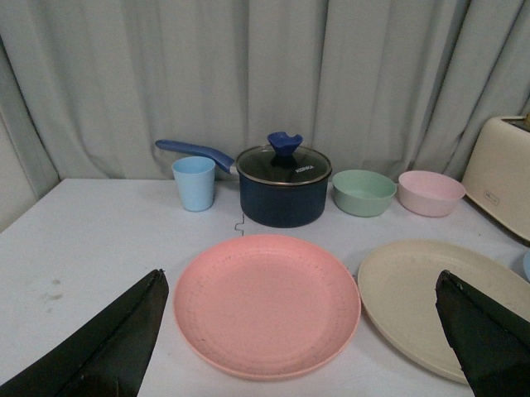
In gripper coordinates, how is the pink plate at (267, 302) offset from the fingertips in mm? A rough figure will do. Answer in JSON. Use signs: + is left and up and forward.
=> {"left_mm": 5, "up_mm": -258, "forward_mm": 231}
